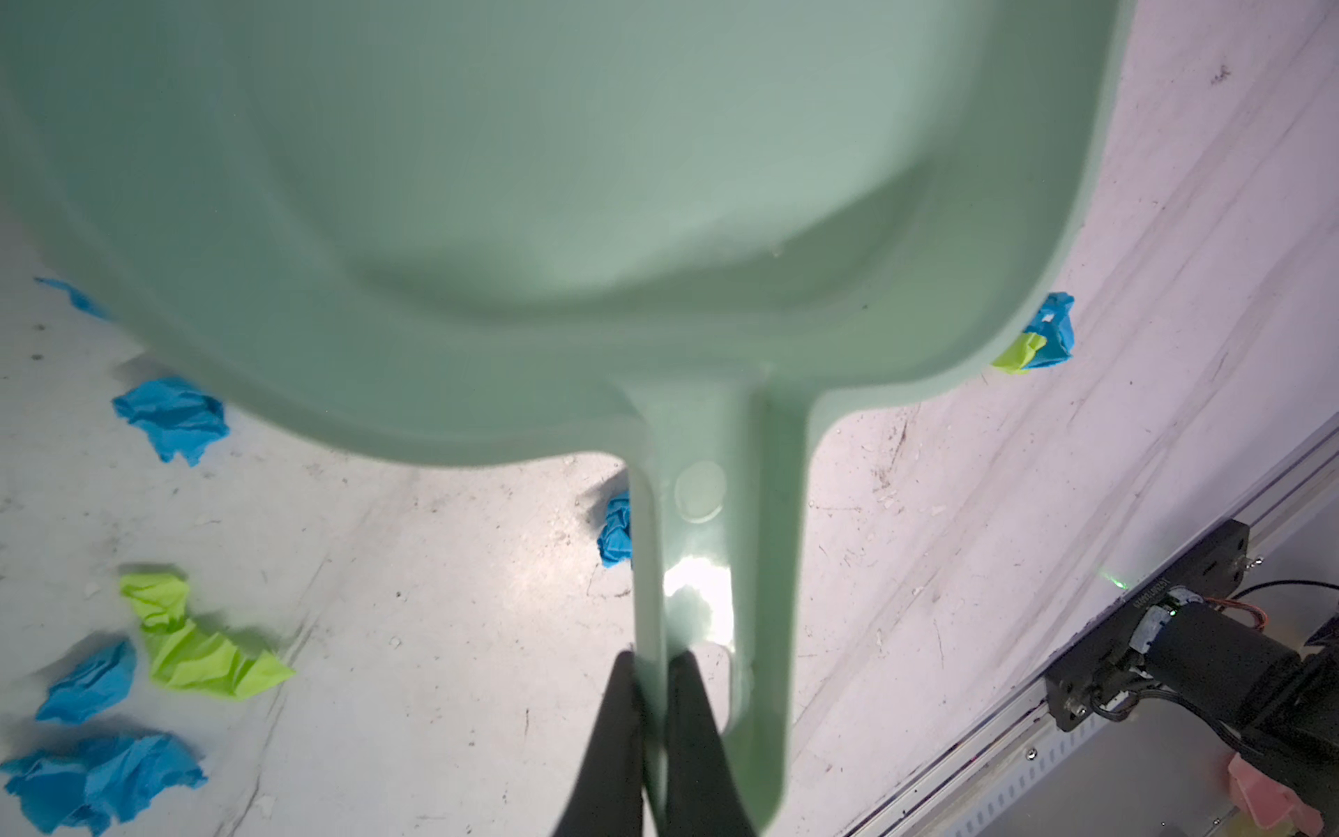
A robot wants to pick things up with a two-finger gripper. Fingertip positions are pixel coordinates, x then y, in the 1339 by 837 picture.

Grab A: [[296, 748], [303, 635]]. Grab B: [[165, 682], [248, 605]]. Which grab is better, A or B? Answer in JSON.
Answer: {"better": "B", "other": "slips"}

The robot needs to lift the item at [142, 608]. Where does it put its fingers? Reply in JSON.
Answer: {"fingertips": [[145, 702], [274, 589]]}

